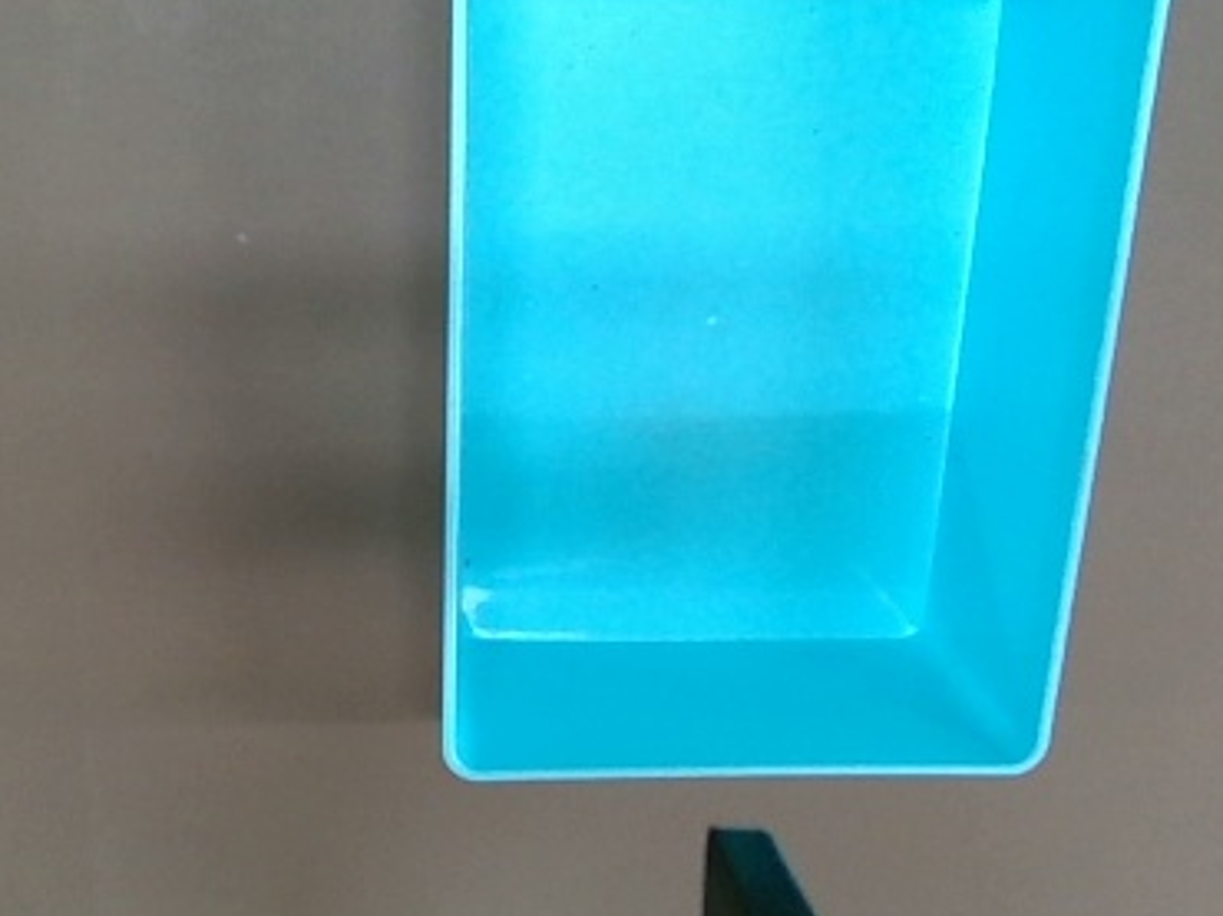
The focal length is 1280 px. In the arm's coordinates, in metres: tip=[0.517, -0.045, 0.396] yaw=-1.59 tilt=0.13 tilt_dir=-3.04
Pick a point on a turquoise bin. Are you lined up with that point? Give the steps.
Turquoise bin: at (794, 176)
Spot straight below the gripper: (373, 309)
Error right in the image ≈ 0.179 m
Error up in the image ≈ 0.054 m
Image right, in the arm's axes = (cos(yaw), sin(yaw)) = (cos(-1.59), sin(-1.59)) = (-0.019, -1.000)
Image up, in the arm's axes = (-sin(yaw), cos(yaw)) = (1.000, -0.019)
Move = error right × image right + error up × image up = 0.179 × (-0.019, -1.000) + 0.054 × (1.000, -0.019) = (0.051, -0.180) m
Target = tip + move = (0.517, -0.045) + (0.051, -0.180) = (0.568, -0.225) m
Length of the move = √(0.051² + (-0.180)²) = 0.187 m
Lined up (within 0.02 m)? 0.187 ≥ 0.02, so no
